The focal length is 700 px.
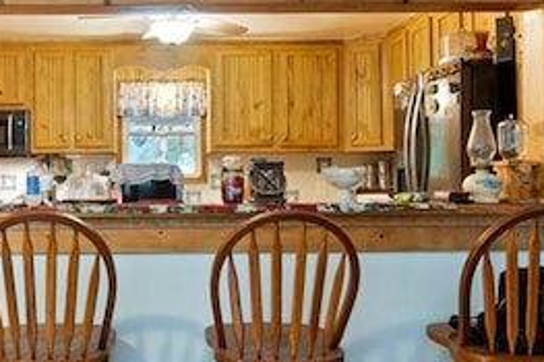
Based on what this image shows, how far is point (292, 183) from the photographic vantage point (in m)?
6.11

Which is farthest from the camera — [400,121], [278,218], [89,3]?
[400,121]

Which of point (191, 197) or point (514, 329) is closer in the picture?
point (514, 329)

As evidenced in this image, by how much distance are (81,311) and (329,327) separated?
34.0 inches

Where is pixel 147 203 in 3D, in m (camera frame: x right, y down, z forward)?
(-0.46, 0.08, 2.57)

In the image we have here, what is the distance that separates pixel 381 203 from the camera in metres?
2.69

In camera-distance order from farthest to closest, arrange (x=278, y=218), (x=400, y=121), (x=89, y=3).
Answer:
(x=400, y=121)
(x=89, y=3)
(x=278, y=218)

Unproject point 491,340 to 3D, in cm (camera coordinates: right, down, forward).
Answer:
(61, 46, 218)

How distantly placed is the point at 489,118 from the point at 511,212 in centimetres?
67

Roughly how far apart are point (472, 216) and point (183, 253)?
103 centimetres

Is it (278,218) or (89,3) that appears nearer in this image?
(278,218)

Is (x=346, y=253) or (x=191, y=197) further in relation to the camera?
(x=191, y=197)

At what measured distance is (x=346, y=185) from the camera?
2.75m

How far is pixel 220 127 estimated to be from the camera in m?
5.69

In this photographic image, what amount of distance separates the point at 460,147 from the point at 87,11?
1900mm

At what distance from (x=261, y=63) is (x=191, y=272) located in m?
3.52

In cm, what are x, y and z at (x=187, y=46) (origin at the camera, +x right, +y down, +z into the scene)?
(-70, -110, 572)

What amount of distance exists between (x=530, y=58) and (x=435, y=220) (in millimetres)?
728

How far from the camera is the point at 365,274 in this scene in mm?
2618

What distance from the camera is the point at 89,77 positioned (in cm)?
546

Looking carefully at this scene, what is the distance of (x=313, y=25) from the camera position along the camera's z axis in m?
5.39

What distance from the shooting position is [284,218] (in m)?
1.96

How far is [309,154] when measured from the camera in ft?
19.7
